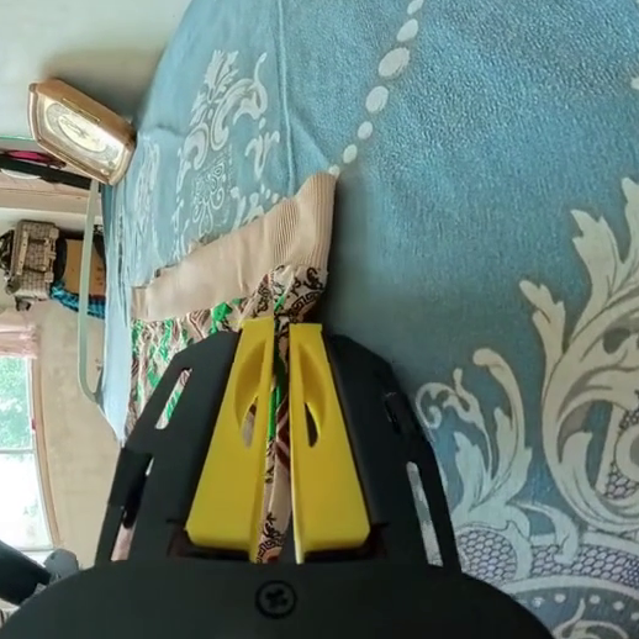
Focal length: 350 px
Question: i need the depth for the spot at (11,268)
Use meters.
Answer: Roughly 2.42 m.

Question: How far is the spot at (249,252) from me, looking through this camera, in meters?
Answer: Around 0.33 m.

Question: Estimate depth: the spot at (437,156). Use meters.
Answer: Roughly 0.18 m from the viewpoint.

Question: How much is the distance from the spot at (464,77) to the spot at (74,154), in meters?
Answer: That's roughly 1.77 m.

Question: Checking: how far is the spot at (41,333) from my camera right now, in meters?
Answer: About 3.45 m.

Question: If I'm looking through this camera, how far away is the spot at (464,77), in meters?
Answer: Around 0.16 m.

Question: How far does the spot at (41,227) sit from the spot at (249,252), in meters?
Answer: It's about 3.55 m.

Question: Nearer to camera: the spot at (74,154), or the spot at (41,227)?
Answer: Looks like the spot at (74,154).

